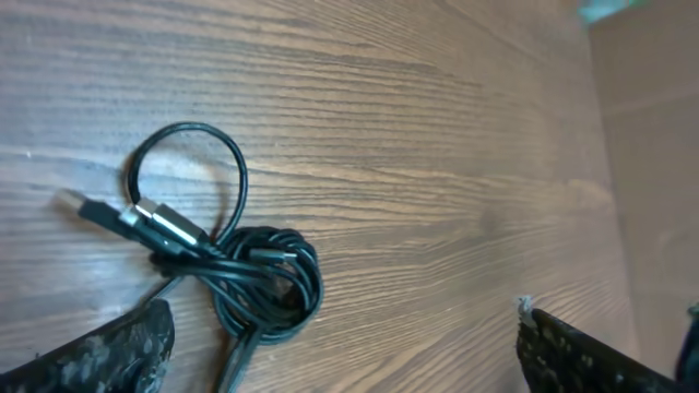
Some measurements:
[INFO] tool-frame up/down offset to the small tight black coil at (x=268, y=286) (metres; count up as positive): -0.078
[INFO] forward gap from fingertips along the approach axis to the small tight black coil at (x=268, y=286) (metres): 0.107
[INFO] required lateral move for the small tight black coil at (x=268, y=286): left
